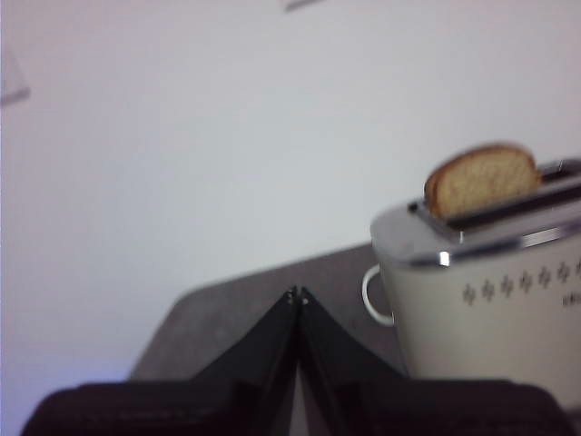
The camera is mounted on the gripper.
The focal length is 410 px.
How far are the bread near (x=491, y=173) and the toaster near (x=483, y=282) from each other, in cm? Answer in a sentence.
I get 12.8 cm.
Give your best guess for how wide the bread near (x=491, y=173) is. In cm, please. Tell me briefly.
Looks like 5.3 cm.
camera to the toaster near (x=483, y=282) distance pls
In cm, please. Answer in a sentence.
It's about 30.2 cm away.
